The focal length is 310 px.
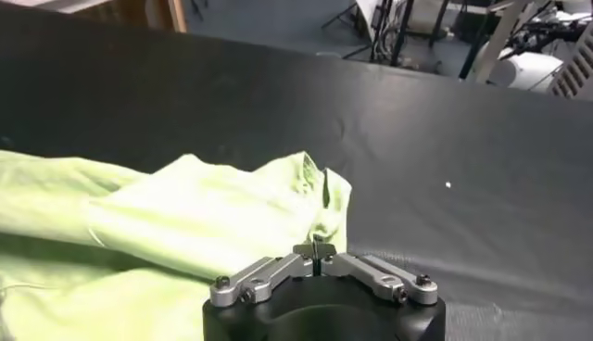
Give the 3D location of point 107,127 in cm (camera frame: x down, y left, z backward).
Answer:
(-5.5, 21.8, -34.4)

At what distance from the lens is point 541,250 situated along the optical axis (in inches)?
10.25

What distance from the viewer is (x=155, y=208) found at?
223 millimetres

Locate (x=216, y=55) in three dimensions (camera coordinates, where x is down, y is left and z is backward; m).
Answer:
(-0.199, 0.135, -0.501)

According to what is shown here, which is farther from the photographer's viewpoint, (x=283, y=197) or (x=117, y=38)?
(x=117, y=38)

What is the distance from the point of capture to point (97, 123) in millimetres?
347

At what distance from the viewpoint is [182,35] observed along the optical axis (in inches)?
21.83

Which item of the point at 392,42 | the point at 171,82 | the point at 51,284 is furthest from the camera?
the point at 392,42

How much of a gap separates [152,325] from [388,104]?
372 millimetres

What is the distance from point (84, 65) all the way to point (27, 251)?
1.114 feet

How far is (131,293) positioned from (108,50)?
445 mm

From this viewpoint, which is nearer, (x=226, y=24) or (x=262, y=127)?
(x=262, y=127)

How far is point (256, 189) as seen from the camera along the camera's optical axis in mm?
263

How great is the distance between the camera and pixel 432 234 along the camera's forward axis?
0.265 metres

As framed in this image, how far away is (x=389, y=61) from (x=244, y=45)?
6.565 feet

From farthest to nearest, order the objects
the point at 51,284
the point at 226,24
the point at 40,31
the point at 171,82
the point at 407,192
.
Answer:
1. the point at 226,24
2. the point at 40,31
3. the point at 171,82
4. the point at 407,192
5. the point at 51,284

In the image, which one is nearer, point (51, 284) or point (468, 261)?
point (51, 284)

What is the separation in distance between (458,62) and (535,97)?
2612mm

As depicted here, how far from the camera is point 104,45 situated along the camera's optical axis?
50.2 cm

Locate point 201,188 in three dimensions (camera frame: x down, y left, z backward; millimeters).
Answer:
(11, 81, -256)

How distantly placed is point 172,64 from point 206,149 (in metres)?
0.223

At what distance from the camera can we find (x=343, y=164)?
324 millimetres

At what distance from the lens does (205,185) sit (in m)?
0.259
